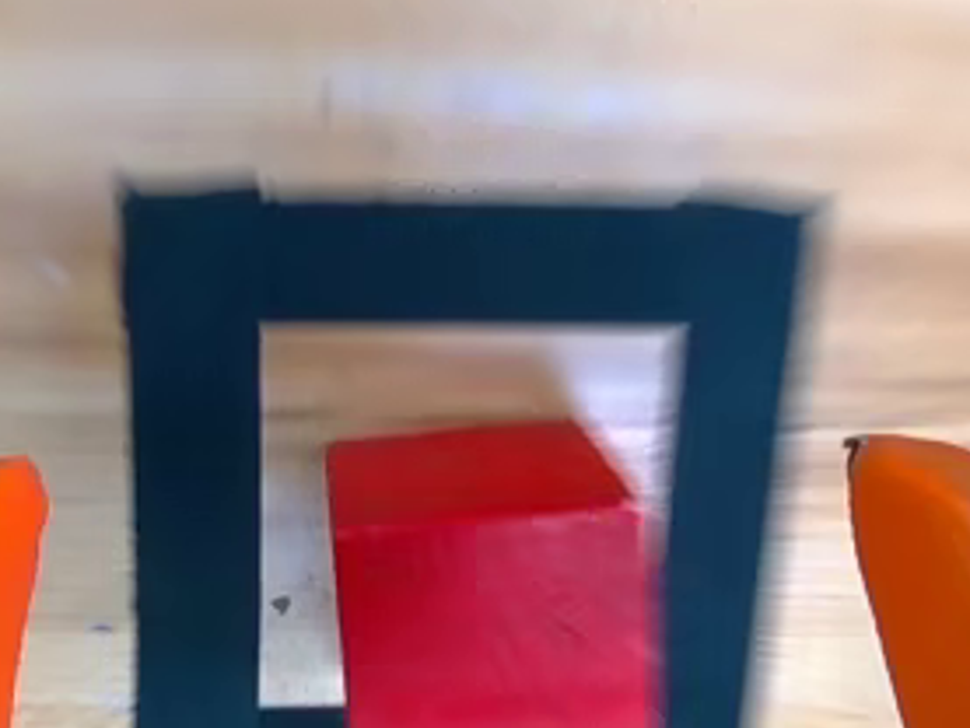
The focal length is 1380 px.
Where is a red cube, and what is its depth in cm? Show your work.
Location: (492, 551)
Edges: (342, 628), (657, 603)
Size in the image = √((657 - 342)² + (628 - 603)²) = 316 px
Physical size ≈ 4.1 cm
Distance = focal length × physical size / size in the image = 1380 × 4.1 / 316 = 17.9 cm
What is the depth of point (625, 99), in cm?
20.0
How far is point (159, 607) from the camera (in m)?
0.218
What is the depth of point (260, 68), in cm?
19.6
